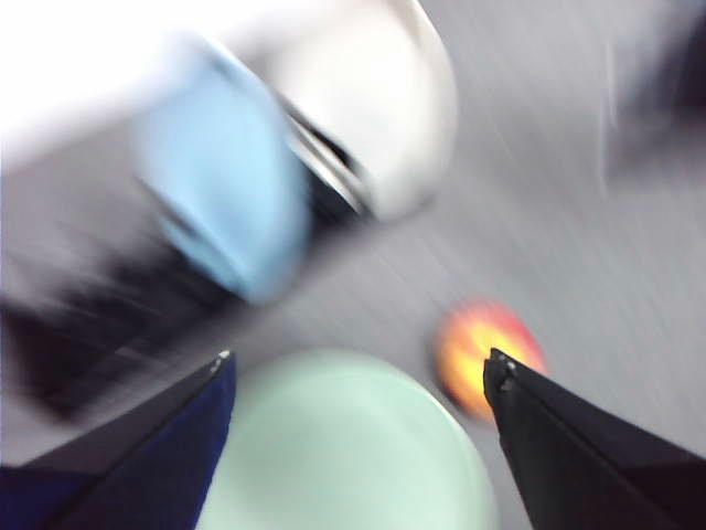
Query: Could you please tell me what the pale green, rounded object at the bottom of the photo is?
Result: It looks like a pale green plate or shallow dish.
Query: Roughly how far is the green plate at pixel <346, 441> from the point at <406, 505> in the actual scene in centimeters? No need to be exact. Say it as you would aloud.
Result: six centimetres
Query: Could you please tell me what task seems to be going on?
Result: The gripper seems to be reaching towards objects on a grey surface, perhaps to pick one up.
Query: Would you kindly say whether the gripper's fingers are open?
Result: Yes, they are open.
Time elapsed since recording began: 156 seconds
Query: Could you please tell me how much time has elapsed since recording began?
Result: 156 seconds
